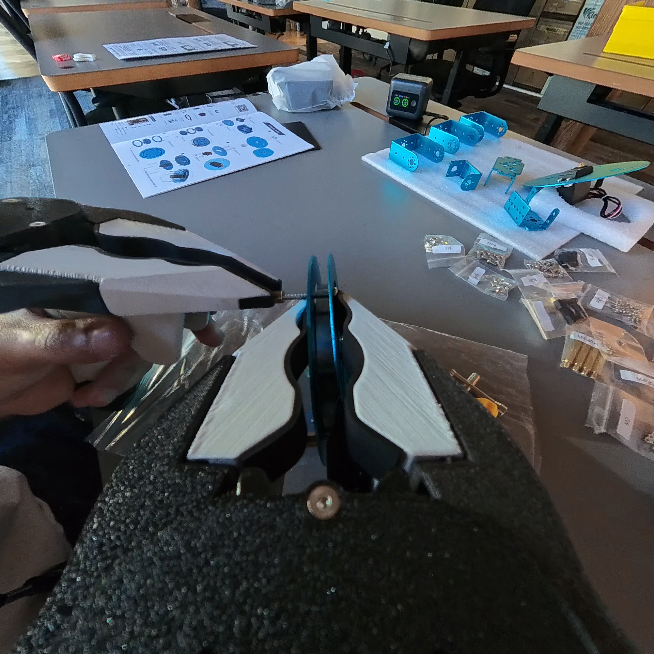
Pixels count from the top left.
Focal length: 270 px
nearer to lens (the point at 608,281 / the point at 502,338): The point at 502,338.
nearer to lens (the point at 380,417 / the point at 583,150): The point at 380,417.
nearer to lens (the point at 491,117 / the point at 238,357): The point at 238,357.
